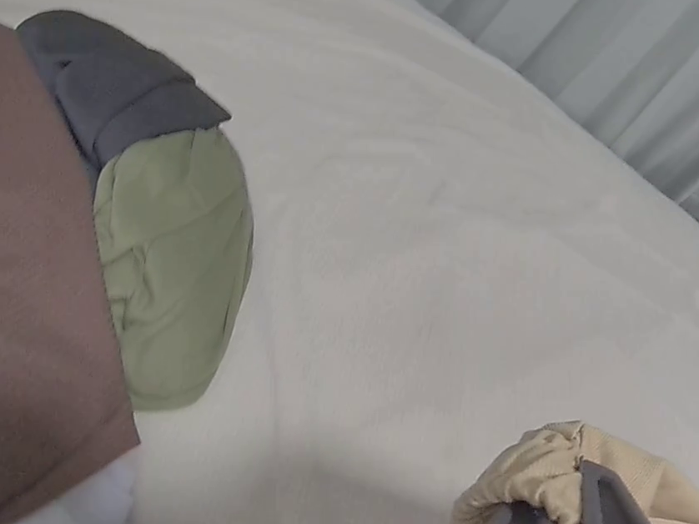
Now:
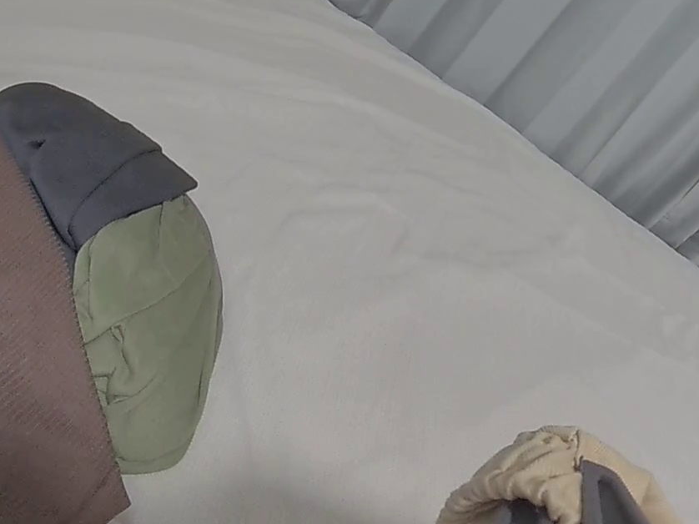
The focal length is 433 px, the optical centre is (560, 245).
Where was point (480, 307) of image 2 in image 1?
[517, 262]
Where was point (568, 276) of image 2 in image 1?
[602, 241]
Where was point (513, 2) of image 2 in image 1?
out of view
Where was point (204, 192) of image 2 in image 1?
[237, 127]
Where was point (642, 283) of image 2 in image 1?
[673, 255]
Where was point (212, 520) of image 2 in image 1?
[231, 465]
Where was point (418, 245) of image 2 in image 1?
[455, 197]
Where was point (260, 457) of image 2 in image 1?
[287, 399]
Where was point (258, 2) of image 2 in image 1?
out of view
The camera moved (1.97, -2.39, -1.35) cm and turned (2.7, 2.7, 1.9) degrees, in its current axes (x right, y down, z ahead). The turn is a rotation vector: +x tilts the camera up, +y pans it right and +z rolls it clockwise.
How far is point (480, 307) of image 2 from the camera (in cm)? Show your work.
Same point in image 1: (517, 262)
Lens distortion: small
Without the rotation = (517, 262) rotated by (-2.7, -2.7, -1.9) degrees = (497, 284)
Parallax in y = 284 - 307 = -23 px
Pixels from centre = 284 - 245 = 39 px
Depth = (focal length · move down - pixels from centre · move ahead) / parallax = (433 · (-2.39) - 39 · (-1.35)) / (-23) = (-1034.87 - (-52.65)) / (-23) = -982.22 / (-23) = 42.7 cm
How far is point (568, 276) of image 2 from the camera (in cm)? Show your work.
Same point in image 1: (602, 241)
Lens distortion: small
Without the rotation = (602, 241) rotated by (-2.7, -2.7, -1.9) degrees = (582, 260)
Parallax in y = 260 - 276 = -16 px
Pixels from centre = 260 - 245 = 15 px
Depth = (focal length · move down - pixels from centre · move ahead) / parallax = (433 · (-2.39) - 15 · (-1.35)) / (-16) = (-1034.87 - (-20.25)) / (-16) = -1014.62 / (-16) = 63.4 cm
